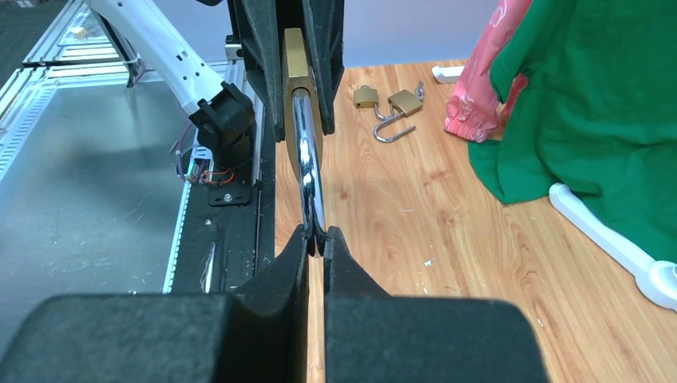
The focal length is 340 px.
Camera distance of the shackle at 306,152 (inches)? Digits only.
5.1
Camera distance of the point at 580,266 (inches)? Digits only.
19.4
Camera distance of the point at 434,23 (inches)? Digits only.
29.9
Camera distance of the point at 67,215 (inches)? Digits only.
22.3
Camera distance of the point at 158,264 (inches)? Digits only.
20.0
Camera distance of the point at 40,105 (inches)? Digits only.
28.7
